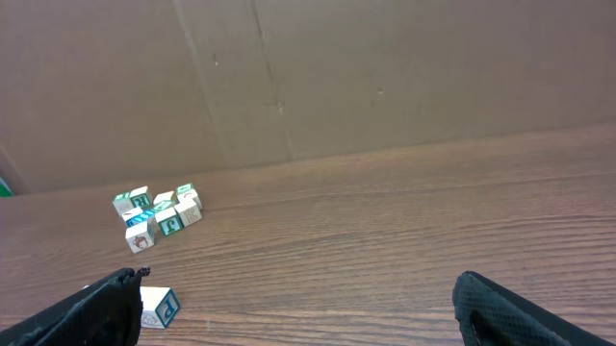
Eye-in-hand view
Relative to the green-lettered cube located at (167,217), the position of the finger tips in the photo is lower.
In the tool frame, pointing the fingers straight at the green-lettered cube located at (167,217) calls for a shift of 21.4 centimeters left and 19.3 centimeters down.
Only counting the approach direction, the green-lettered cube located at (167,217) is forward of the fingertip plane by 33.4 centimeters.
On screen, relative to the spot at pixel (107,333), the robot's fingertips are higher.
